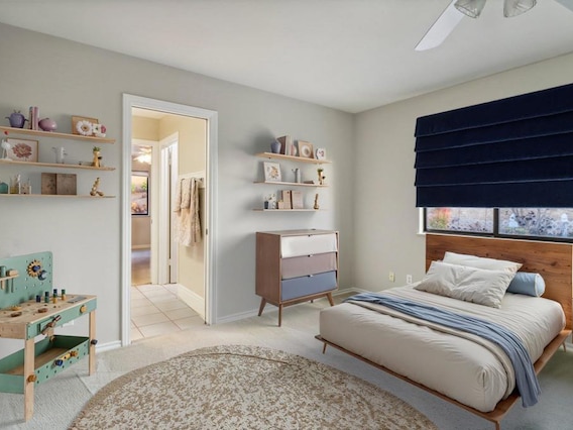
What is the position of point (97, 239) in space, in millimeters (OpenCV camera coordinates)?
(-1619, 212, 2872)

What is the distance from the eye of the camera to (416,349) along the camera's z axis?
6.90 ft

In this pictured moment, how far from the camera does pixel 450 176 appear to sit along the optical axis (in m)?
3.80

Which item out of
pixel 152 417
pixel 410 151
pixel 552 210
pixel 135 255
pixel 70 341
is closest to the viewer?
pixel 152 417

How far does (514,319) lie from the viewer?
242 cm

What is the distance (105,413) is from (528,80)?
14.3 ft

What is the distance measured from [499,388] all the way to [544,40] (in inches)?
106

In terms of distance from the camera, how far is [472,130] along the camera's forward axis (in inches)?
142

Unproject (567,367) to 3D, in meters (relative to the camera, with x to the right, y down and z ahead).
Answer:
(2.23, 1.21, 2.69)

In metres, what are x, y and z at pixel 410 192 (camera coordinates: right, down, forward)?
(1.55, -0.28, 4.24)

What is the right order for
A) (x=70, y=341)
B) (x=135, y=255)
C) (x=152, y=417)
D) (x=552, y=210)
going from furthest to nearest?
(x=135, y=255), (x=552, y=210), (x=70, y=341), (x=152, y=417)

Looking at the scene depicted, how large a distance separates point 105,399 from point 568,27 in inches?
166

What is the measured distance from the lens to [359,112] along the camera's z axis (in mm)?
4842

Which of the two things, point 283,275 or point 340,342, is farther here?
point 283,275

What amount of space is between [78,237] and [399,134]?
374cm

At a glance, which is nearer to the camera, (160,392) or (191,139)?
(160,392)

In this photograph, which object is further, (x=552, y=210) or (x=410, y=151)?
(x=410, y=151)

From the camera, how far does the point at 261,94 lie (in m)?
3.92

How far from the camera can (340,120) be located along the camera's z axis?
15.7 feet

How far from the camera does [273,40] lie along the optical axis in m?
2.74

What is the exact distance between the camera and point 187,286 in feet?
14.5

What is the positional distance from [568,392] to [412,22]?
283 cm

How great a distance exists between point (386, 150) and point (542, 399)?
3067 millimetres
